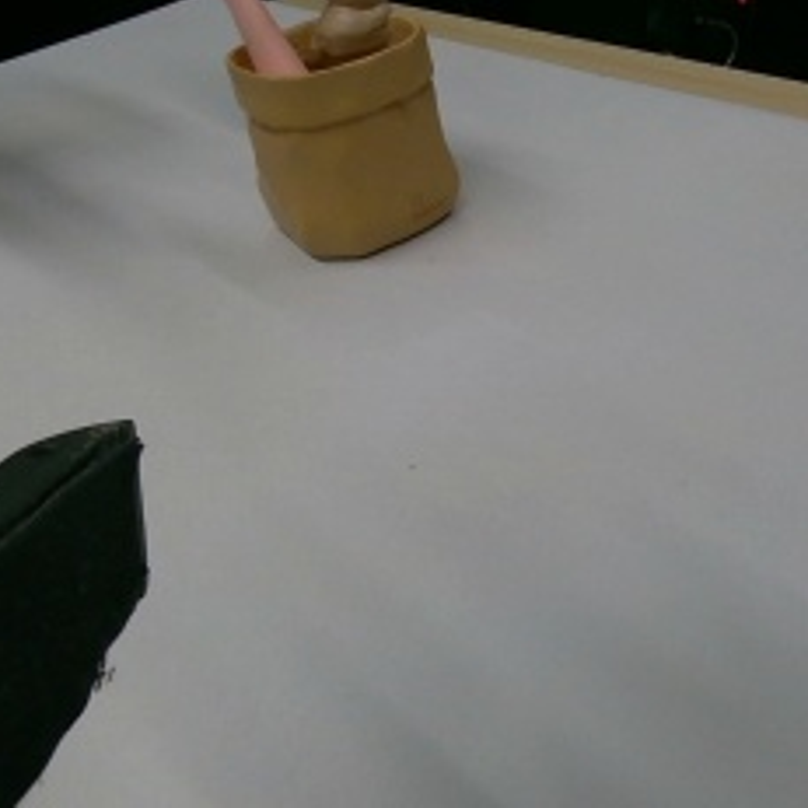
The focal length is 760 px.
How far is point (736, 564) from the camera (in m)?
0.192
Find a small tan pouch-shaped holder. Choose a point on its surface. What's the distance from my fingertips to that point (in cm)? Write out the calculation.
Where the fingertips would meet: at (496, 432), depth ≈ 11.2 cm
Small tan pouch-shaped holder: at (358, 169), depth ≈ 29.0 cm
Forward = object depth − fingertip depth = 29.0 − 11.2 = 17.8 cm
Right of the fingertips ≈ -3.8 cm
Down from the fingertips ≈ -9.0 cm
Total distance = √(forward² + right² + down²) = √(17.8² + (-3.8)² + (-9.0)²) = 20.3 cm
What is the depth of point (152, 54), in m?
0.543
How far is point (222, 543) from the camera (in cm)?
21.5
